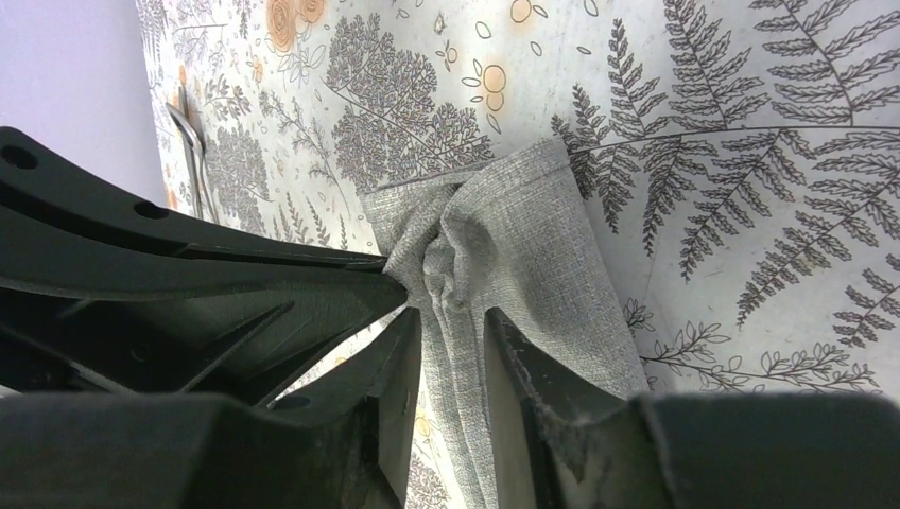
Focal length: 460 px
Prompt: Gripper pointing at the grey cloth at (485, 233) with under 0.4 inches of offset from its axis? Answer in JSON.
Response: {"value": false}

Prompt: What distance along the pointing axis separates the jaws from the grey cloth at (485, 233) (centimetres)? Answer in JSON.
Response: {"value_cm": 1.5}

